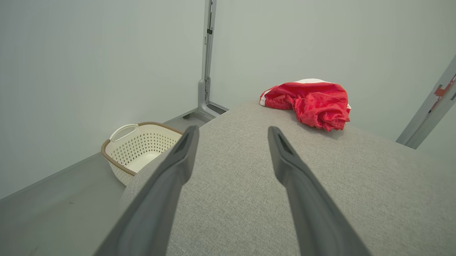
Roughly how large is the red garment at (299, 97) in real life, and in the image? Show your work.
Physical size: about 20.0 cm
Edges: (268, 89), (349, 112)
Size in the image = sqrt((349 - 268)^2 + (112 - 89)^2) = 84 px
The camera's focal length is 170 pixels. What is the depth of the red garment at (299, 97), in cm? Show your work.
Distance from the camera = focal length * physical size / size in the image = 170 * 20.0 / 84 = 40.5 cm
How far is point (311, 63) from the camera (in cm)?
73.4
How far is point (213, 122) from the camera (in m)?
0.43
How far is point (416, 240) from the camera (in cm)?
20.7
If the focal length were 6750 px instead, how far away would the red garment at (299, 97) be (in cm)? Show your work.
Distance from the camera = focal length * physical size / size in the image = 6750 * 20.0 / 84 = 1607.1 cm
